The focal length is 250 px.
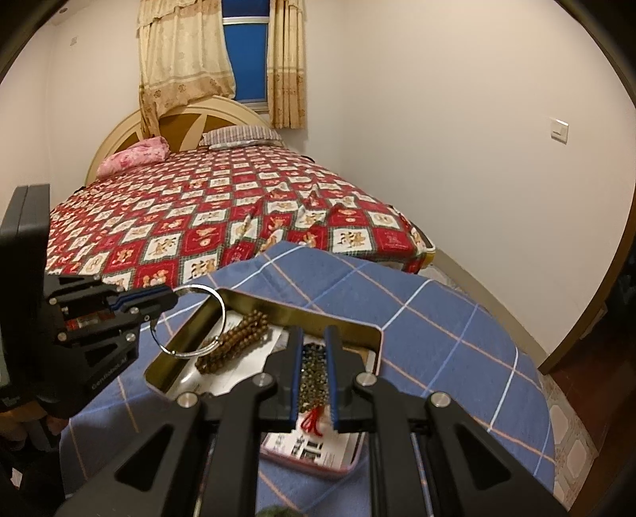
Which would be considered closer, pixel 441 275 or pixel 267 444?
pixel 267 444

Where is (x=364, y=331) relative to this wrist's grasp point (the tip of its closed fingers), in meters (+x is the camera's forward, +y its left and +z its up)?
(0.114, -0.055, -0.026)

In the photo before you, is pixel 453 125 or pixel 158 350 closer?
pixel 158 350

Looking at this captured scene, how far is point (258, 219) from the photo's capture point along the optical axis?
501 millimetres

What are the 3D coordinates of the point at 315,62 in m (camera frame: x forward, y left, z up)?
(1.648, -0.046, 1.946)

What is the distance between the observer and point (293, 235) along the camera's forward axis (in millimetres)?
461

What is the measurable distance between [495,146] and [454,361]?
1186 mm

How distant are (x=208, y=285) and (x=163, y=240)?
0.670 ft

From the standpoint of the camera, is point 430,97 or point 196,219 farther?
point 430,97

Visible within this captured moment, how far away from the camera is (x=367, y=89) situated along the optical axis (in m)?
1.56

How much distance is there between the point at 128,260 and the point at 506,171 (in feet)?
4.75

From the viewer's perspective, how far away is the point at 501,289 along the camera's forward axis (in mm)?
998

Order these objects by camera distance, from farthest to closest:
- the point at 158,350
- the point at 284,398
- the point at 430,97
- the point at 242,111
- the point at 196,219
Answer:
the point at 242,111 → the point at 430,97 → the point at 196,219 → the point at 158,350 → the point at 284,398

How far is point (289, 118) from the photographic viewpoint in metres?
1.86

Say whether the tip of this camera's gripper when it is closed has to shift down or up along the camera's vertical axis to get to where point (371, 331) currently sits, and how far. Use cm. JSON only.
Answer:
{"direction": "down", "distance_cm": 2.5}

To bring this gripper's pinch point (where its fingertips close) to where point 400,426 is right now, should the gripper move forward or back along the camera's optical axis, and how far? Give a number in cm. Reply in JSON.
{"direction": "back", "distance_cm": 7.7}

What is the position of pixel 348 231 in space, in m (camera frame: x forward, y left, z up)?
(0.487, -0.076, 0.081)

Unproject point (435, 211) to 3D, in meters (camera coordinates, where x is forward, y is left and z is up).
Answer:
(1.360, -0.791, 0.376)

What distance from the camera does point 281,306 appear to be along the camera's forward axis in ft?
0.86

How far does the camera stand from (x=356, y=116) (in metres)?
1.84

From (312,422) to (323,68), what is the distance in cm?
255.5

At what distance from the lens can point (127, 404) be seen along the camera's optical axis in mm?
175

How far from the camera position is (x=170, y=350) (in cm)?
20.8

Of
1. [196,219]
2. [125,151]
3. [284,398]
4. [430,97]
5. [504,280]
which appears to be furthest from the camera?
[125,151]

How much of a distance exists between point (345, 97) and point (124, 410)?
8.411ft

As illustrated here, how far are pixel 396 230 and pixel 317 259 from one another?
10.29 inches

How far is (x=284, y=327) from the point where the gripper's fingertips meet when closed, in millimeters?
162
